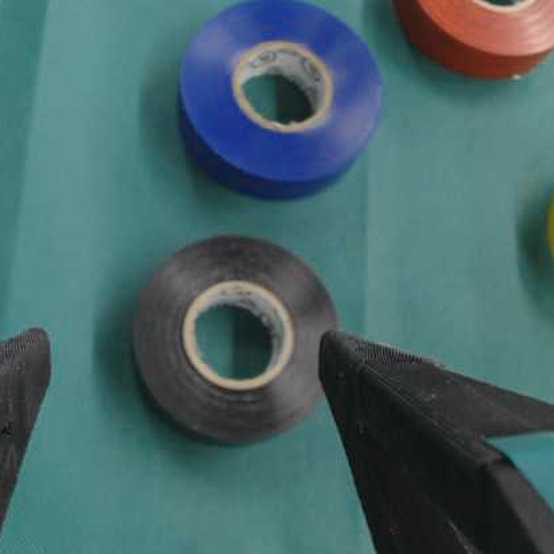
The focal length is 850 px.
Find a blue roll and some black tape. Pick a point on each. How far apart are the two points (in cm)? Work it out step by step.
Blue roll: at (260, 157), depth ≈ 30.4 cm
Black tape: at (212, 411), depth ≈ 27.5 cm
Difference in the image plane ≈ 9.0 cm
Depth difference = 30.4 - 27.5 = 2.9 cm
Total distance = √(difference in the image plane² + depth difference²) = √(9.0² + 2.9²) = 9.5 cm
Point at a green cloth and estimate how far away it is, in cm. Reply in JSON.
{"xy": [426, 248], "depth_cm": 32.2}
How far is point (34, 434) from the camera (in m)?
0.28
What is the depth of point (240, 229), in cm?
31.4
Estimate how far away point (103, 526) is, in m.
0.28
